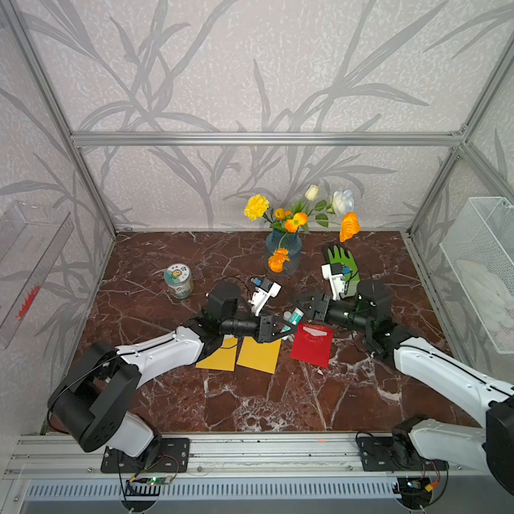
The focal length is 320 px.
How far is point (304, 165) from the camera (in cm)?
106.3
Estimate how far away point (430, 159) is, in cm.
104.4
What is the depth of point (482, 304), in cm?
77.6
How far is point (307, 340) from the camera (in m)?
0.94
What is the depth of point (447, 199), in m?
1.07
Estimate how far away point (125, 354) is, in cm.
48.7
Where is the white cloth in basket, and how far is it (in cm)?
(487, 293), 78.3 cm
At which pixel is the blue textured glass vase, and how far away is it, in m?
(291, 241), 1.014 m
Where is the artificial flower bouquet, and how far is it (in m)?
(341, 210), 0.832 m
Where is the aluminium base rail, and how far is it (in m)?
(25, 455), 0.762 m
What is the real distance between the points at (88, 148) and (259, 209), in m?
0.59
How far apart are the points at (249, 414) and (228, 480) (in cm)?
14.8
